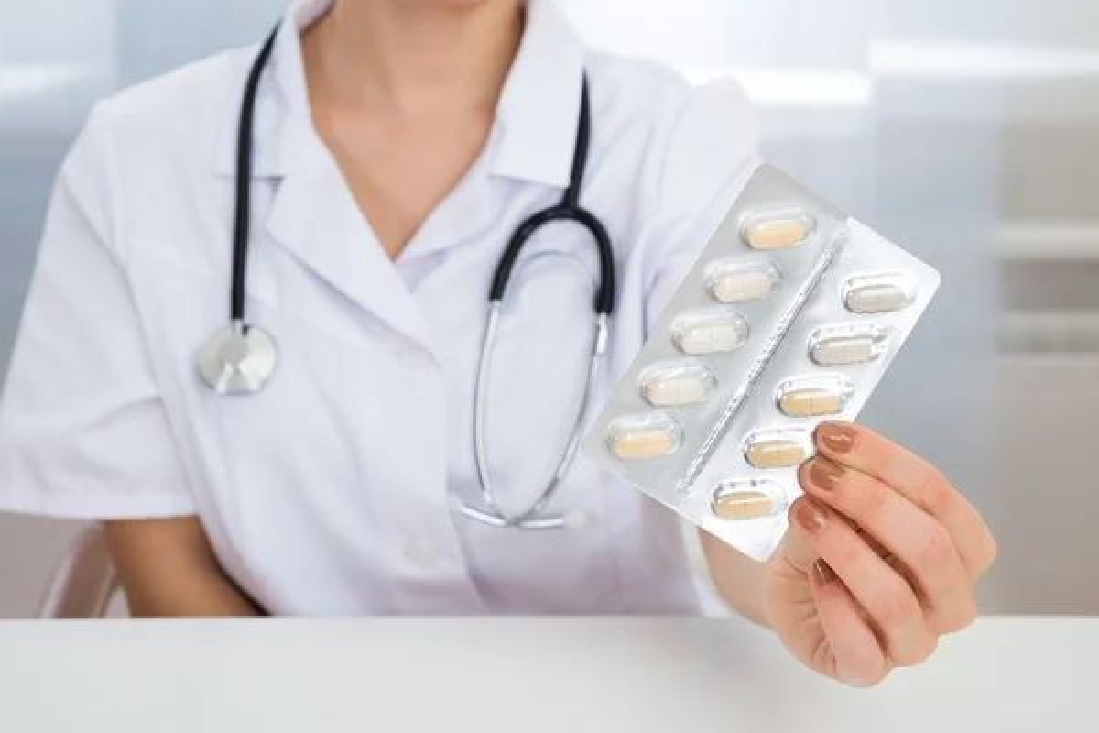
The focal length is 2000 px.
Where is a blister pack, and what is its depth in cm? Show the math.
Position in the image: (761, 360)
Edge pixels: (662, 503), (856, 220)
Span in the image = √((856 - 662)² + (503 - 220)²) = 343 px
Physical span ≈ 11.3 cm
Distance = focal length · physical span / span in the image = 2000 · 11.3 / 343 = 65.9 cm
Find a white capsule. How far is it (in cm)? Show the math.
Position in the image: (847, 345)
Edge pixels: (810, 349), (883, 339)
Span in the image = √((883 - 810)² + (349 - 339)²) = 74 px
Physical span ≈ 2.4 cm
Distance = focal length · physical span / span in the image = 2000 · 2.4 / 74 = 64.9 cm
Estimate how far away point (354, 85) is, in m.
0.966
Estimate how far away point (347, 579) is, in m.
0.925
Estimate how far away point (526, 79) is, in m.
0.933
